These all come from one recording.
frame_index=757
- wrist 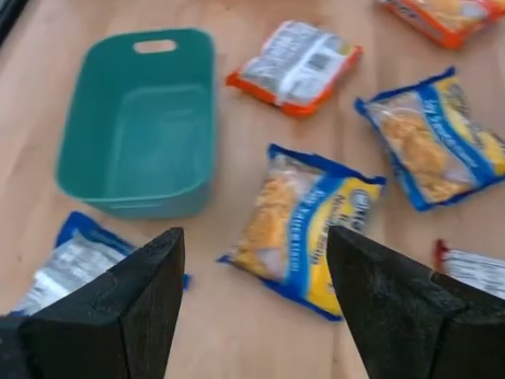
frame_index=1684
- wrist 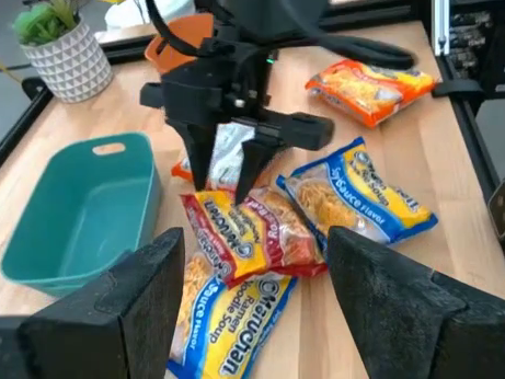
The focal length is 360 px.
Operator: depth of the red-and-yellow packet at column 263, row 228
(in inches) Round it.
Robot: 14 inches
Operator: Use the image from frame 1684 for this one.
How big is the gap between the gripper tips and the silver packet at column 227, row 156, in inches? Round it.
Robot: 14 inches
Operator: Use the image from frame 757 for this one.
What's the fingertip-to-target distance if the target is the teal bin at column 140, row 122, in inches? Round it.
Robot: 14 inches
